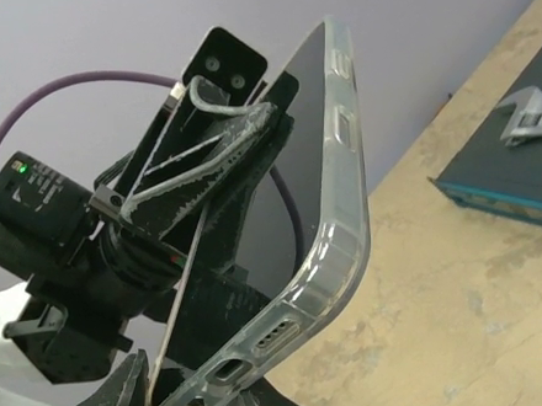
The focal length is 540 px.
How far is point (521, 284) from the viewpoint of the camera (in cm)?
50.8

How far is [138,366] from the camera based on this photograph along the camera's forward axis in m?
0.119

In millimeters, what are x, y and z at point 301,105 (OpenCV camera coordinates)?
(8, -30, 170)

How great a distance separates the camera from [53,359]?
0.335m

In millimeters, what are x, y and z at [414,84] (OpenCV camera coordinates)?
(200, -168, 810)

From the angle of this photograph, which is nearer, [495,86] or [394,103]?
[495,86]

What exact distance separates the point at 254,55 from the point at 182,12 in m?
0.420

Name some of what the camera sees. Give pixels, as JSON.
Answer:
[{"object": "clear phone case", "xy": [344, 198]}]

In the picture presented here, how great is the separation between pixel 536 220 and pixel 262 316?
1.616ft

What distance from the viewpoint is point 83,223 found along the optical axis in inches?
11.55

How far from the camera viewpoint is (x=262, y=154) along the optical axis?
0.184 meters

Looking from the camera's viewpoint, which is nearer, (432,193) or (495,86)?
(432,193)

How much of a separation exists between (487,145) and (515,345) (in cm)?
21.8

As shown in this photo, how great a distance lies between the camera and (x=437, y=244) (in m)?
0.624

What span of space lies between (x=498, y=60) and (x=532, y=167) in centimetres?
29.7

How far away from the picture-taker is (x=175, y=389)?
0.118 metres

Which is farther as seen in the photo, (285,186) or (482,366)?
(482,366)

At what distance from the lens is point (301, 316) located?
0.101 metres
